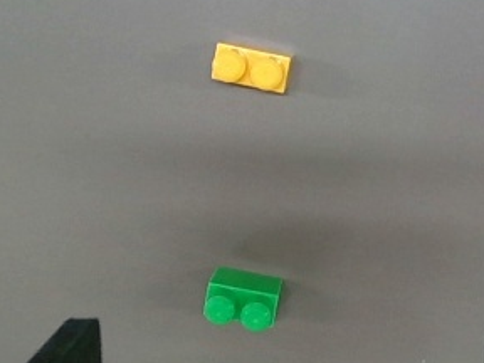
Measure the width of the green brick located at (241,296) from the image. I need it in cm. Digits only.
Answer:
4.2
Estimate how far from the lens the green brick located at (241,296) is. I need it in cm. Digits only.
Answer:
56.8
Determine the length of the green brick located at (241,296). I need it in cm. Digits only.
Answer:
6.0
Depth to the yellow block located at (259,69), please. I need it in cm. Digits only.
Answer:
53.5
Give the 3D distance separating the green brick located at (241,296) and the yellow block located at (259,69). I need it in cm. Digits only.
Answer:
20.1
